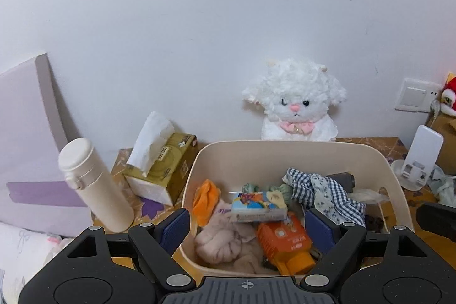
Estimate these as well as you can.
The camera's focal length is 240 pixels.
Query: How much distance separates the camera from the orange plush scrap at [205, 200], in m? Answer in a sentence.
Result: The range from the camera to the orange plush scrap at [205, 200] is 0.312m.
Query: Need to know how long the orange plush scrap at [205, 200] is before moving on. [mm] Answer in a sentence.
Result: The actual length of the orange plush scrap at [205, 200] is close to 58mm.
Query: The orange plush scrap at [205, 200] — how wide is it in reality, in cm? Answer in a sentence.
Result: The true width of the orange plush scrap at [205, 200] is 3.0cm.
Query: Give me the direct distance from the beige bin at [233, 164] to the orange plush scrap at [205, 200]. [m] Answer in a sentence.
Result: The Euclidean distance from the beige bin at [233, 164] to the orange plush scrap at [205, 200] measures 0.096m.
